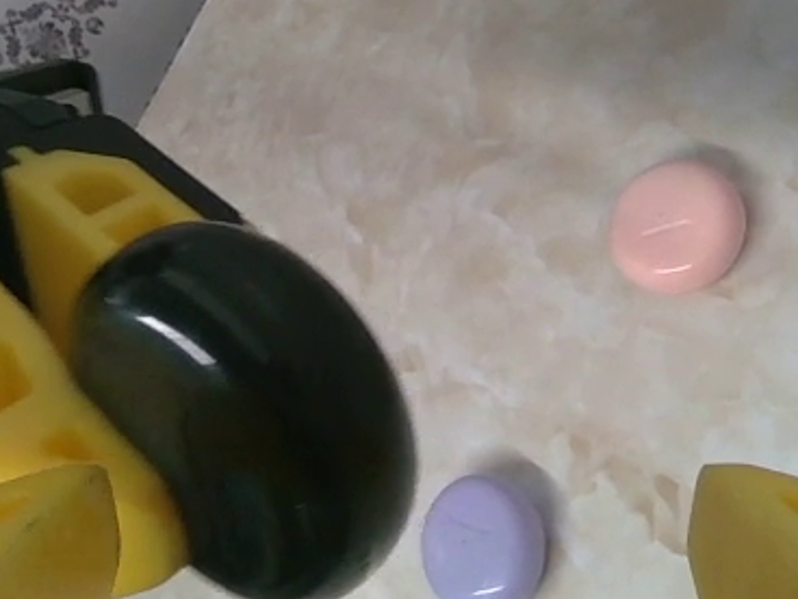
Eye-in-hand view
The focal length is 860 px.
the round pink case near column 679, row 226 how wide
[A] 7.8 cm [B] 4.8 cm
B
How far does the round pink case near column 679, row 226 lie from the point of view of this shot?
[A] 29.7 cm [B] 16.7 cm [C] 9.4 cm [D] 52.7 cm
A
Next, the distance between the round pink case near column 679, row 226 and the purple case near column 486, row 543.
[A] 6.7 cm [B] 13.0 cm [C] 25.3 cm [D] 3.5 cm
B
